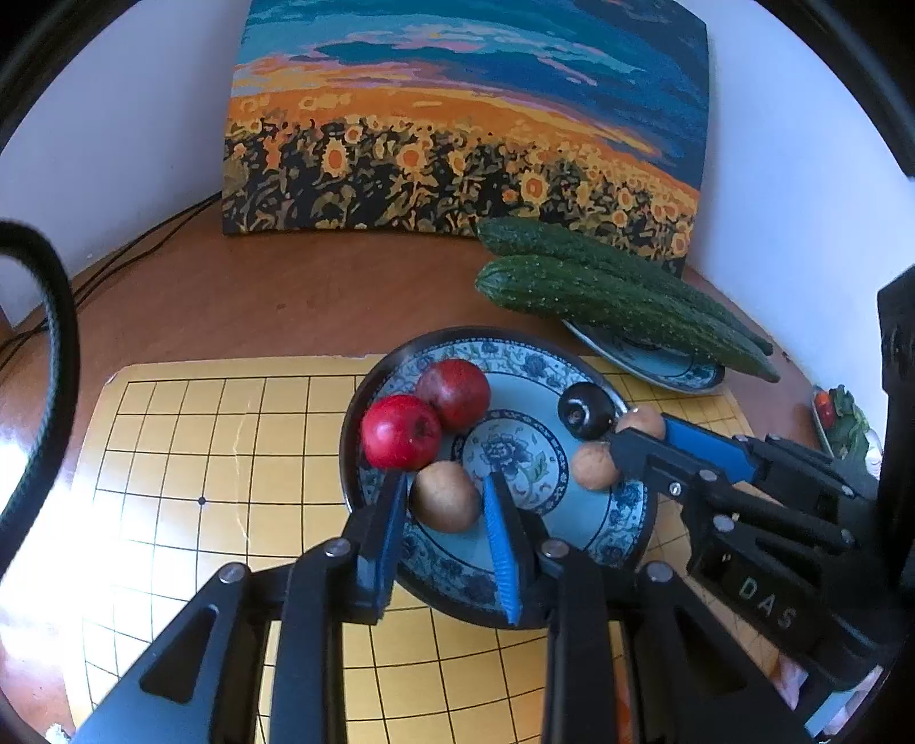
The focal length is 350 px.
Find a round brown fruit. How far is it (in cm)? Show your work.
Pixel: (443, 494)
Edges: (445, 460), (445, 532)
Apparent span = 532 - 460 = 72 px
Physical span ~ 2.6 cm
Distance = focal length * physical span / apparent span = 350 * 2.6 / 72 = 12.6 cm
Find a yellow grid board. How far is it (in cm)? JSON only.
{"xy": [205, 466], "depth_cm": 12.8}
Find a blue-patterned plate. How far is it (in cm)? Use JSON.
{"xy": [665, 368], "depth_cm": 21.6}
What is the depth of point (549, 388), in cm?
18.4
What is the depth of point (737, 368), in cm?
19.7
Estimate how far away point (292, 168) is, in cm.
22.7
